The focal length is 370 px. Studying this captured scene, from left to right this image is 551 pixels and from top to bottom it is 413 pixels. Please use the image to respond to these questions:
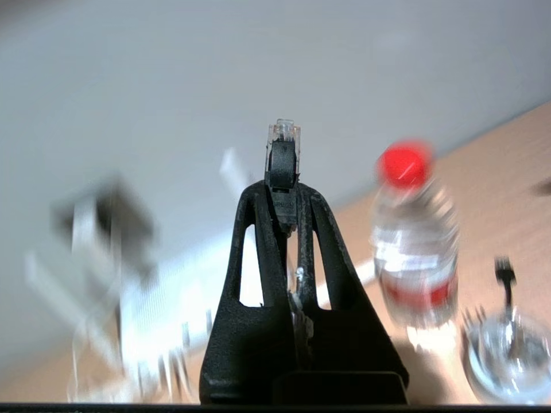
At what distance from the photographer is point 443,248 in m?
0.305

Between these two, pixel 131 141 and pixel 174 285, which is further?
pixel 174 285

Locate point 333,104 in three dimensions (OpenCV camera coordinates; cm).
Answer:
(7.0, -12.3, 45.7)

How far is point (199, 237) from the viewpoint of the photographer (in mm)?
504

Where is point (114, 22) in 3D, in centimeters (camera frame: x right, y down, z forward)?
(-14.9, -17.1, 33.4)

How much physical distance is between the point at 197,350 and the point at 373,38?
0.412 metres

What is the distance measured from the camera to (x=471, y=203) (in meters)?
0.460

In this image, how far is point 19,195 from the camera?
15.41 inches

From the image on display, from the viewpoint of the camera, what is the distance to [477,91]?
1.689 feet

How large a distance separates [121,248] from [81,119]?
0.582ft

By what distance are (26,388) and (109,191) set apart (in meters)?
0.304

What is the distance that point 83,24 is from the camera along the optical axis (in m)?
0.327

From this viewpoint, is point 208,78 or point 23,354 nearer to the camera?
point 208,78

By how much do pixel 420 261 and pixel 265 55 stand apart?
0.258m

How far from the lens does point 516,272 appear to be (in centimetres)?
38.6

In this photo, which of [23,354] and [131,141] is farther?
[23,354]

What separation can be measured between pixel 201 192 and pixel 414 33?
31.2 cm

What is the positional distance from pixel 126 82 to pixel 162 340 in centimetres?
29.3

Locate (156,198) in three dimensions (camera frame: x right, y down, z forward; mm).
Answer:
(-146, -10, 448)

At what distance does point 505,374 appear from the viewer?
29.4 cm

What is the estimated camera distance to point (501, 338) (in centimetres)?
29.2
